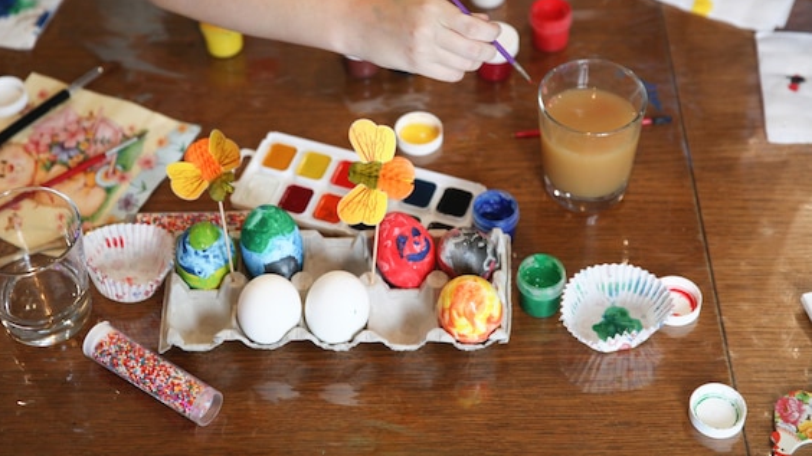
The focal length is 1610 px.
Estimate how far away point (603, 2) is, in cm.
132.7
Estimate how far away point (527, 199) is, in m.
1.180
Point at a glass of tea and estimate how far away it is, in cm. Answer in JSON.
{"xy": [589, 131], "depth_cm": 116.3}
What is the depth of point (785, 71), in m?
1.255
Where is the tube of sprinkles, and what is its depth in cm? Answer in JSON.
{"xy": [153, 374], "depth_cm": 107.3}
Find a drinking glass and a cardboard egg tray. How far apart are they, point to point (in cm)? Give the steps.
Drinking glass: pixel (32, 263), depth: about 116.9 cm
Cardboard egg tray: pixel (326, 256), depth: about 113.8 cm
Offset across the image: about 21.3 cm
Depth offset = 116.9 - 113.8 = 3.1 cm
Total distance = sqrt(offset across the image^2 + depth offset^2) = sqrt(21.3^2 + 3.1^2) = 21.5 cm
